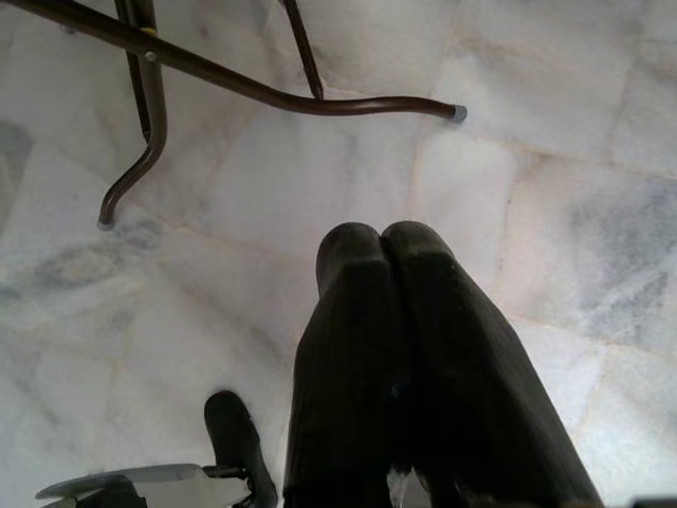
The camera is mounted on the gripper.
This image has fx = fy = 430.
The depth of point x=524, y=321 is 24 inches.
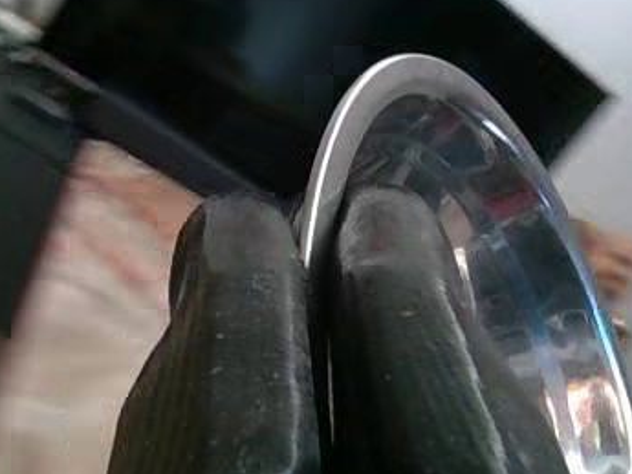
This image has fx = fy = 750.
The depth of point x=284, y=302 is 3 inches.
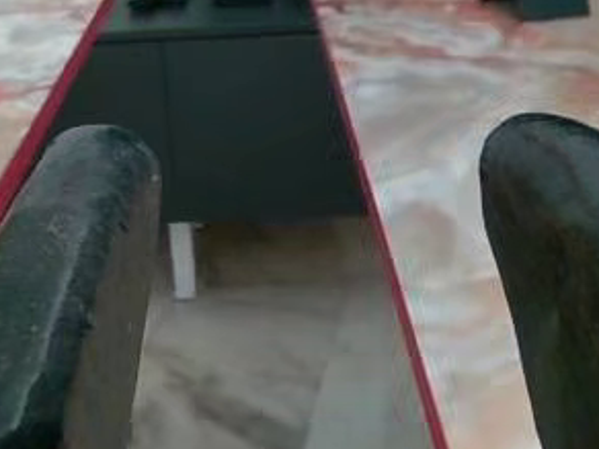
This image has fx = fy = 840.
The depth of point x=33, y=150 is 20 inches.
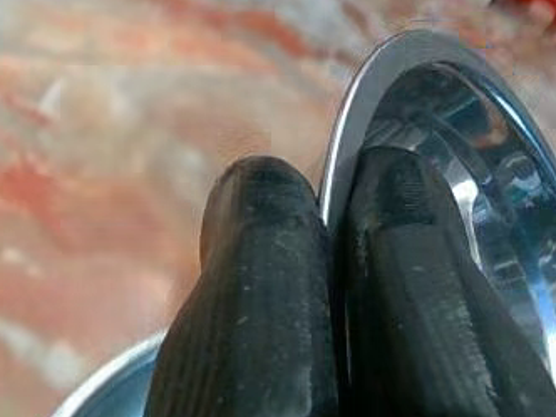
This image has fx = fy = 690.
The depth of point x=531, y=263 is 8 inches.
